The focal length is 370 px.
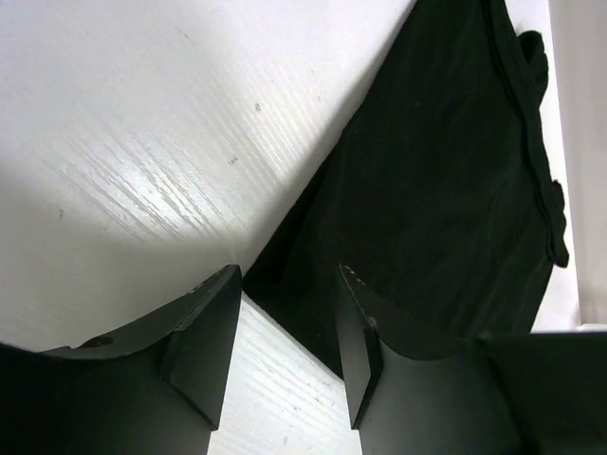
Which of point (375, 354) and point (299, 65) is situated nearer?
point (375, 354)

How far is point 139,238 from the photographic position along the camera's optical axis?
125mm

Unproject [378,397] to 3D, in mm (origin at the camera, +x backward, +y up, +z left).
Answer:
(-64, -29, -14)

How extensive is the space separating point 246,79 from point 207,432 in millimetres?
122

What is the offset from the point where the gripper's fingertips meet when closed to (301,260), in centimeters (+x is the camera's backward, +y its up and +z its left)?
(-2.7, 0.4, -0.7)

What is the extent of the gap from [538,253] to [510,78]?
220 mm

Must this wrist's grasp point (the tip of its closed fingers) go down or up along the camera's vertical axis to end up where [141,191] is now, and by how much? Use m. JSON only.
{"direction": "up", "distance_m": 0.030}

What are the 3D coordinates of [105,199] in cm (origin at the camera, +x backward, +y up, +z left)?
(-11.7, 1.1, 6.1)

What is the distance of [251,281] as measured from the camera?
159 millimetres

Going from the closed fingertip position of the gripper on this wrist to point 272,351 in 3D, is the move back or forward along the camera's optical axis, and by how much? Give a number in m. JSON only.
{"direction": "forward", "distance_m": 0.024}

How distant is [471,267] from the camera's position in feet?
1.00

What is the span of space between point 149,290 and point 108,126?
56mm

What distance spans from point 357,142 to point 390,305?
0.377 ft

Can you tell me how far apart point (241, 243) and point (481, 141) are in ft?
0.73

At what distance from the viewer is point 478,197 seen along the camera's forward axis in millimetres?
293

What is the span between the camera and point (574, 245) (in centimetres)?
57.9

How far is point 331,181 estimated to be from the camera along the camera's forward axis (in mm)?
183

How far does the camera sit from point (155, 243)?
129mm

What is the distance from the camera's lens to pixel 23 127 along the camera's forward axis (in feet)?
0.33

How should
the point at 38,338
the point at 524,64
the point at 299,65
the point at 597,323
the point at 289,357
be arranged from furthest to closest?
the point at 597,323
the point at 524,64
the point at 289,357
the point at 299,65
the point at 38,338

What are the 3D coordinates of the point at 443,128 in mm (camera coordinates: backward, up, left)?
(-244, 69, -97)

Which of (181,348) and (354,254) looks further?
(354,254)

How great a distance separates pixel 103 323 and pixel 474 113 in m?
0.27

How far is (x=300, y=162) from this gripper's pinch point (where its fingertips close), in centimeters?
5.2

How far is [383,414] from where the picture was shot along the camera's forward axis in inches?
2.47

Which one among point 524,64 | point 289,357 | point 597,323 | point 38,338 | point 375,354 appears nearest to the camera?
point 375,354

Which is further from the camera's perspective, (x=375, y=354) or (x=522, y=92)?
(x=522, y=92)
